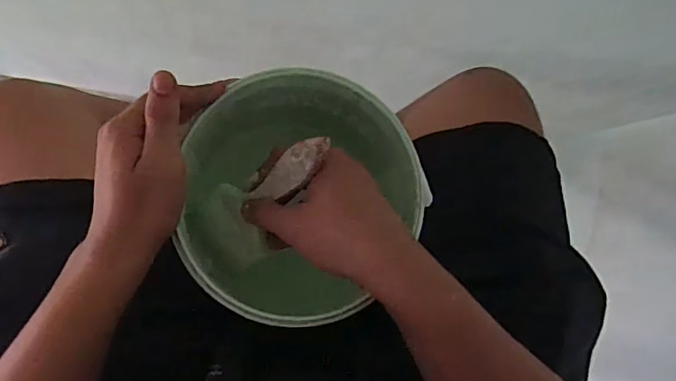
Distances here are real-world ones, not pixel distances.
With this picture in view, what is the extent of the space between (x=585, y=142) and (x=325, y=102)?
1365 mm

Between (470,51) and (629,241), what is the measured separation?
738 mm

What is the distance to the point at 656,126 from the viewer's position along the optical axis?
4.460ft

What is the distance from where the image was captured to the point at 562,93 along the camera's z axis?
159.8 centimetres

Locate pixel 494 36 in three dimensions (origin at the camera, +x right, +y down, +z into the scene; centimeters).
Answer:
(48.3, -47.7, 168.4)

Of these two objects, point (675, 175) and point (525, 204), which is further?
point (675, 175)

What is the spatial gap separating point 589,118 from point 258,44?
0.954 meters

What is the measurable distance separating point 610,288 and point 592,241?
144mm

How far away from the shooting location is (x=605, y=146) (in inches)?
59.98

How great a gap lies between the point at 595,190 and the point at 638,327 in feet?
1.314

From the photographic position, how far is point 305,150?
1.096ft

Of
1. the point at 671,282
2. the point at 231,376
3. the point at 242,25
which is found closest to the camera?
the point at 231,376

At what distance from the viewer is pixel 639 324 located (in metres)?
1.538

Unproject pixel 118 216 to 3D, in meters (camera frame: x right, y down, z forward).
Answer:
(-0.133, 0.016, 0.311)

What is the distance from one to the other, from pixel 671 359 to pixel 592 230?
1.286ft

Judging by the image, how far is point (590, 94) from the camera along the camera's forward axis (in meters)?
1.526

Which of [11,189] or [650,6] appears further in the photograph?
[650,6]

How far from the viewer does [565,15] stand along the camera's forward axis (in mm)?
1501

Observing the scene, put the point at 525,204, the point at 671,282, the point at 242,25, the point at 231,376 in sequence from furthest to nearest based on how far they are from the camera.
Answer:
1. the point at 671,282
2. the point at 242,25
3. the point at 525,204
4. the point at 231,376

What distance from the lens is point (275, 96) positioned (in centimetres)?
43.8

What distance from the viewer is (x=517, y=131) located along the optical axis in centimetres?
50.8

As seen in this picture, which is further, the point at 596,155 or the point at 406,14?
the point at 596,155

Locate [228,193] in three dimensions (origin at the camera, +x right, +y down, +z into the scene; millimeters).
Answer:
(-87, 3, 410)
